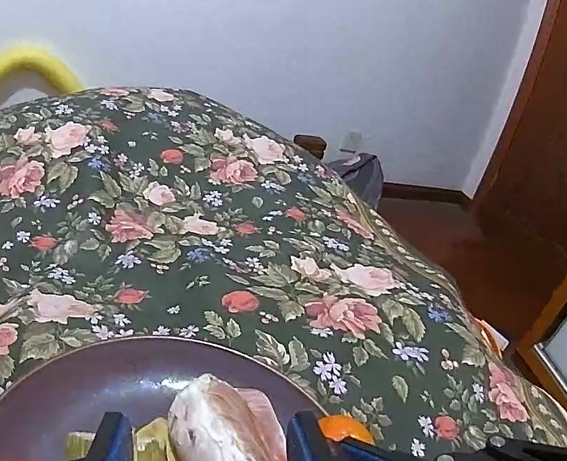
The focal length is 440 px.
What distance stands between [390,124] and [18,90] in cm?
144.8

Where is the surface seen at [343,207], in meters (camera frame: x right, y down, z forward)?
(0.076, -0.030, 0.546)

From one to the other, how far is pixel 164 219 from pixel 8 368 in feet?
0.821

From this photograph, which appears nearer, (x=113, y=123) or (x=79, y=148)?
(x=79, y=148)

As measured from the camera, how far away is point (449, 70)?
179.5 centimetres

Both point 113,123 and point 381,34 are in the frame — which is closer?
point 113,123

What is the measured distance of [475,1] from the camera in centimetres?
161.4

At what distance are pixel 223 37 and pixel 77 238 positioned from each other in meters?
1.167

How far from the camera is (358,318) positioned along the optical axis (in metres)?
0.311

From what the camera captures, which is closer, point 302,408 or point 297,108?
point 302,408

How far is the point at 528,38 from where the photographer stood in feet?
5.836

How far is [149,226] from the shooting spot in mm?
416

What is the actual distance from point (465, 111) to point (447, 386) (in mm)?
2005

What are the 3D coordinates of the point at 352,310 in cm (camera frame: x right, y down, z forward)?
(5.3, 5.9, 32.3)

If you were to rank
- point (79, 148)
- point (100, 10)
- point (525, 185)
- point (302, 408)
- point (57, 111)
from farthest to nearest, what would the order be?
1. point (525, 185)
2. point (100, 10)
3. point (57, 111)
4. point (79, 148)
5. point (302, 408)

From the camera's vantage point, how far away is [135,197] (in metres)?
0.443

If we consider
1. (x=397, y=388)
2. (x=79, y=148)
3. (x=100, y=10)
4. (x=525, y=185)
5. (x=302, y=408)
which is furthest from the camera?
(x=525, y=185)

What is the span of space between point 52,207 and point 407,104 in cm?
170.9

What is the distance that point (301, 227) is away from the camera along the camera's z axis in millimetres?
451

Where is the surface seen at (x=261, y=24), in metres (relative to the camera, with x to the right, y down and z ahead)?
(-0.049, -0.700, 1.363)

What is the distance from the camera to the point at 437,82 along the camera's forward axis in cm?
180.8

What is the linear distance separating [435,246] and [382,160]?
0.451 meters

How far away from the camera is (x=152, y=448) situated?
0.387 feet
